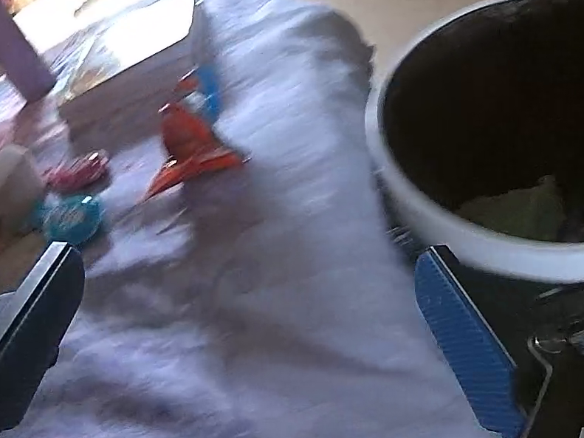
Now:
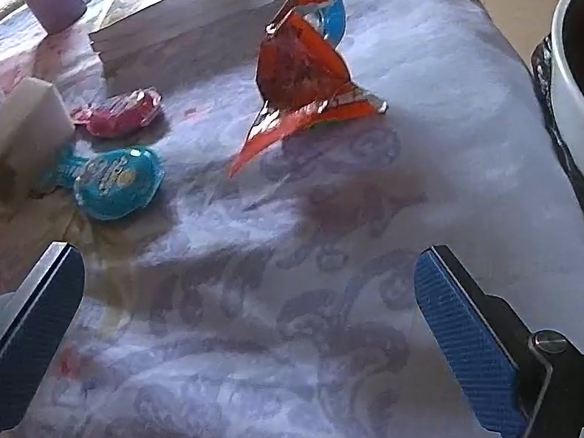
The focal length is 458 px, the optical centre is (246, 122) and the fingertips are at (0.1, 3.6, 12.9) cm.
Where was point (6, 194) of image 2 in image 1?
out of view
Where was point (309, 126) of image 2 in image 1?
[197, 174]
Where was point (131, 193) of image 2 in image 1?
[81, 228]
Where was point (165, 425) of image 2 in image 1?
[97, 379]
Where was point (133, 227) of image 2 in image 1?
[85, 252]
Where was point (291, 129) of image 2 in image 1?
[183, 177]
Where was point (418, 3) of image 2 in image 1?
[294, 71]
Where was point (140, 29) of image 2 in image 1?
[97, 100]
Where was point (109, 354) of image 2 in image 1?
[68, 337]
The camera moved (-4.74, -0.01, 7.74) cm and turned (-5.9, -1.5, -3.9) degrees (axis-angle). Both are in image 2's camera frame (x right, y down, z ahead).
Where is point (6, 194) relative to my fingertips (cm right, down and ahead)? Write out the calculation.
In image 1: out of view, so can't triangulate
Depth by eye ~ 25.2 cm
Right of the camera ~ -14.8 cm
Down from the camera ~ 4.4 cm
From the fingertips = (right, down, depth) - fingertips = (-14.8, 4.4, 25.2) - (0.1, 3.6, 12.9) = (-14.9, 0.8, 12.3) cm
Would the fingertips close on that exact spot? no
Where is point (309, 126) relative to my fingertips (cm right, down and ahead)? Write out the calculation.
In image 1: (197, 174)
Lens distortion: small
With the camera's turn undone = (197, 174) rotated by (5.9, 1.5, 3.9) degrees = (208, 124)
Parallax in x = 208 - 309 = -101 px
Pixels from centre = 208 - 246 = -38 px
Depth = (focal length * move right - pixels from centre * move ahead) / parallax = (458 * (-4.74) - (-38) * 7.74) / (-101) = (-2170.92 - (-294.12)) / (-101) = -1876.8 / (-101) = 18.6 cm
Right of the camera = (x - centre x) * depth / focal length = (309 - 246) * 18.6 / 458 = 2.6 cm
Down from the camera = (y - centre y) * depth / focal length = (126 - 122) * 18.6 / 458 = 0.2 cm
From the fingertips = (right, down, depth) - fingertips = (2.6, 0.2, 18.6) - (0.1, 3.6, 12.9) = (2.5, -3.4, 5.7) cm
Would the fingertips close on that exact spot? no
